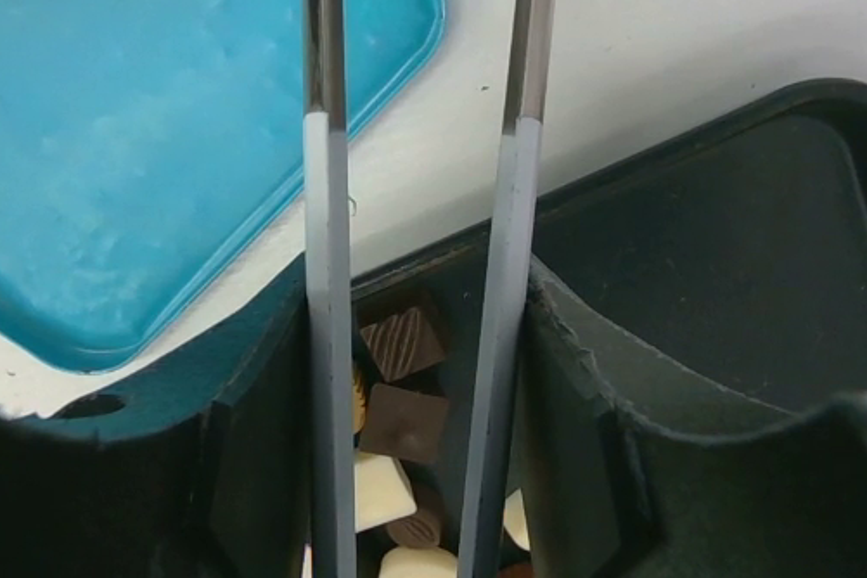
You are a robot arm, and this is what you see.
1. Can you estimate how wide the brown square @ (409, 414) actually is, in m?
0.026 m
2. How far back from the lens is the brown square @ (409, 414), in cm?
25.5 cm
